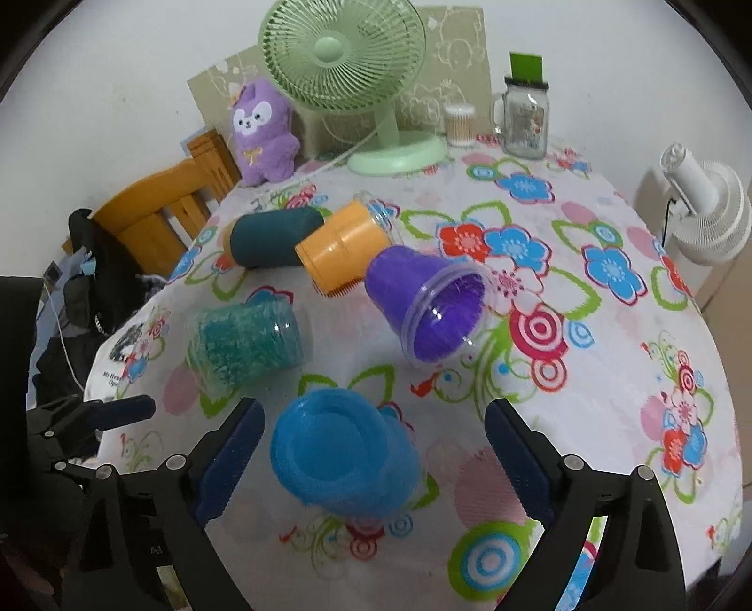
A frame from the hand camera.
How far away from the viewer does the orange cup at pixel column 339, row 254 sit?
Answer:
Approximately 236 millimetres
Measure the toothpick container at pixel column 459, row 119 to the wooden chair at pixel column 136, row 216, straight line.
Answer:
Approximately 866 millimetres
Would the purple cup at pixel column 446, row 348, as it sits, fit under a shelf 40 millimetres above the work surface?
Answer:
No
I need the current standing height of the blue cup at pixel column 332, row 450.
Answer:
Approximately 82 millimetres
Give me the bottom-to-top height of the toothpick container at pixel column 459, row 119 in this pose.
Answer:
Approximately 75 millimetres
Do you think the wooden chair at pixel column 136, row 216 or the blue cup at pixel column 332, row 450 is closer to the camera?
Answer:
The blue cup
